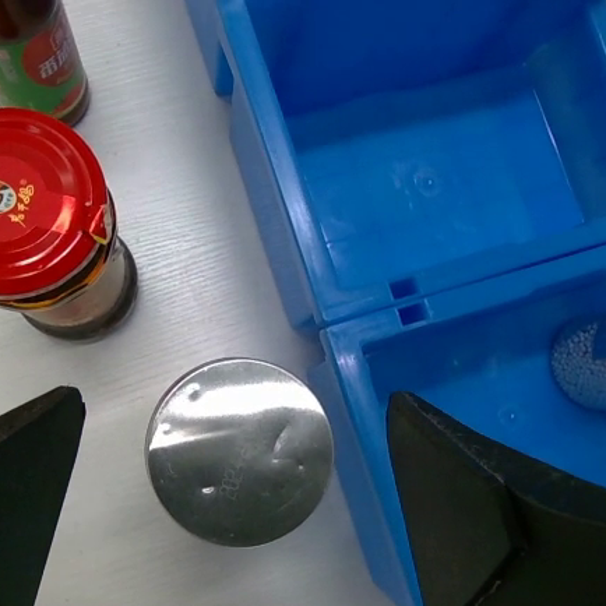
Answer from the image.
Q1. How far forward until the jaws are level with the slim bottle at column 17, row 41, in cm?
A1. The slim bottle at column 17, row 41 is 17.8 cm ahead.

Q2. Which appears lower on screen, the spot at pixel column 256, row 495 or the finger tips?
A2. In the camera image, the spot at pixel column 256, row 495 appears lower than the finger tips.

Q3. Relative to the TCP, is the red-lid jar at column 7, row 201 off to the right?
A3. nope

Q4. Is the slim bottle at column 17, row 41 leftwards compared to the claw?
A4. yep

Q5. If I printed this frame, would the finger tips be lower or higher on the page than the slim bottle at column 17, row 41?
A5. In the frame, the finger tips appear lower than the slim bottle at column 17, row 41.

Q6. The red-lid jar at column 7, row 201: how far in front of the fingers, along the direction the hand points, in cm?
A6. Approx. 6.7 cm.

